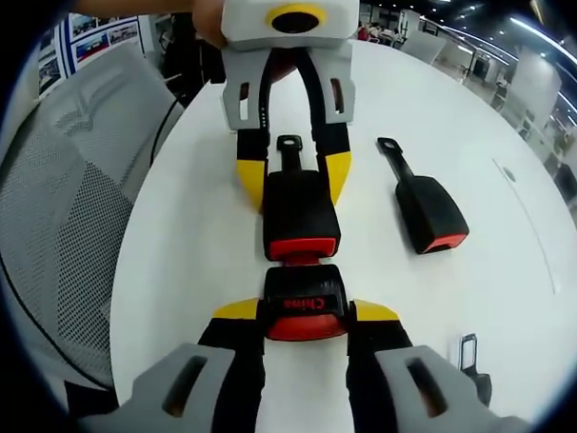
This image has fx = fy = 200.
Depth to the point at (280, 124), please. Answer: Approximately 263mm.
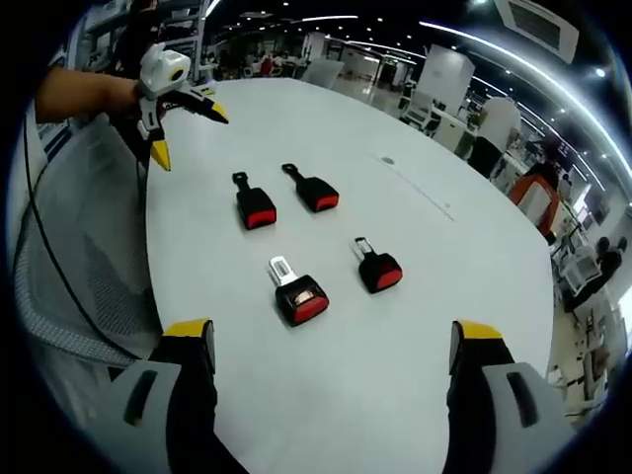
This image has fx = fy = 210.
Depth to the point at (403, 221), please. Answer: Approximately 420mm.
